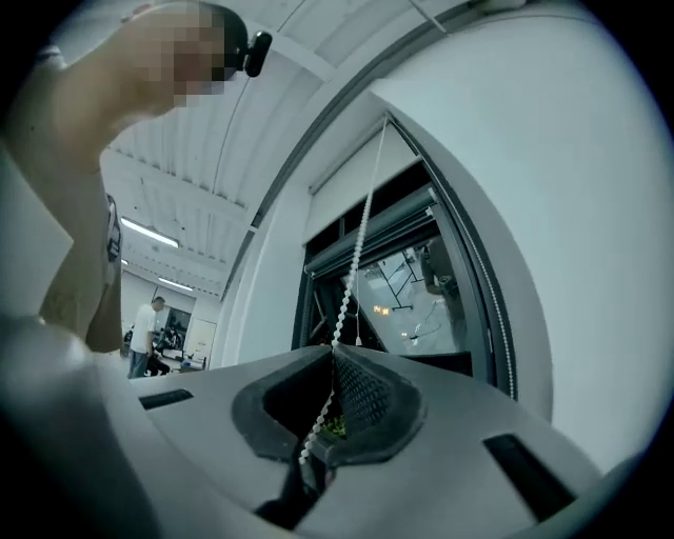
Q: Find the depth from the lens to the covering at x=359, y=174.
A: Somewhere near 75.7cm.
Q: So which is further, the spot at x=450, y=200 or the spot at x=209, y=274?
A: The spot at x=209, y=274.
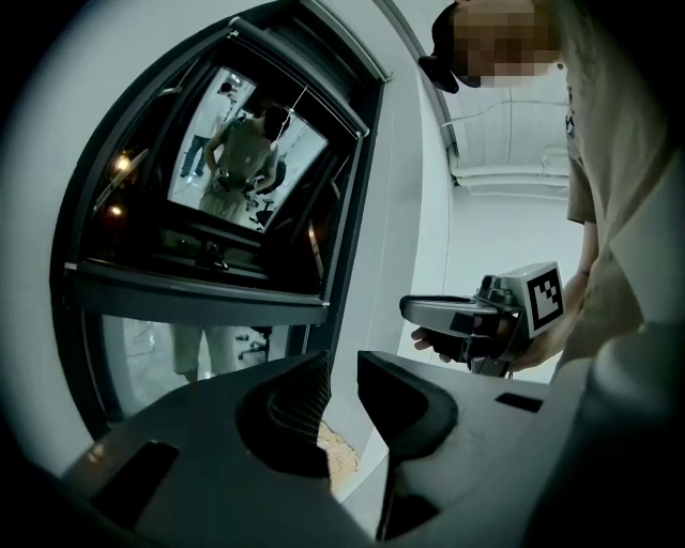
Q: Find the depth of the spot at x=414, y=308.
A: Somewhere near 17.0cm.
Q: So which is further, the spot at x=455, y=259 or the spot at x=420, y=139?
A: The spot at x=455, y=259.
